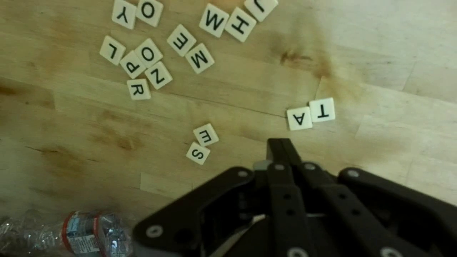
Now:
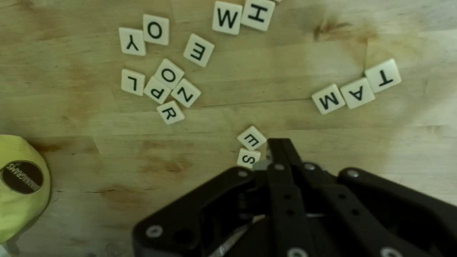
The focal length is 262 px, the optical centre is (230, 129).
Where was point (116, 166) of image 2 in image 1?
[68, 128]
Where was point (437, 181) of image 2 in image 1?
hidden
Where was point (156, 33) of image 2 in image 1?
[148, 13]
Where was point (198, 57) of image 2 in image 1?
[179, 46]
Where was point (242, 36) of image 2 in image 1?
[222, 41]
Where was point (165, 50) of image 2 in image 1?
[152, 30]
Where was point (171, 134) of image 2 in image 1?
[133, 110]
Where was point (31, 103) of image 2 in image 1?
[2, 40]
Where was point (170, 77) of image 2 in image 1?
[149, 56]
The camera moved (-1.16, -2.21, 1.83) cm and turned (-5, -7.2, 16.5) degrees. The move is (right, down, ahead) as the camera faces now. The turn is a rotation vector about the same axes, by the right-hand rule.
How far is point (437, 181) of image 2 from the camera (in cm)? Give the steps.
In image 1: hidden, so can't triangulate
Estimated depth ≈ 22.3 cm
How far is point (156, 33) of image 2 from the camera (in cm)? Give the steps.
In image 1: (148, 13)
Lens distortion: small
Without the rotation = (148, 13) rotated by (5, 7.2, -16.5) degrees = (148, 14)
Disparity in y = 14 - 33 = -19 px
Pixels from centre = 14 - 129 = -115 px
Depth = (focal length · move down - pixels from centre · move ahead) / disparity = (262 · (-2.21) - (-115) · 1.83) / (-19) = (-579.02 - (-210.45)) / (-19) = -368.57 / (-19) = 19.4 cm
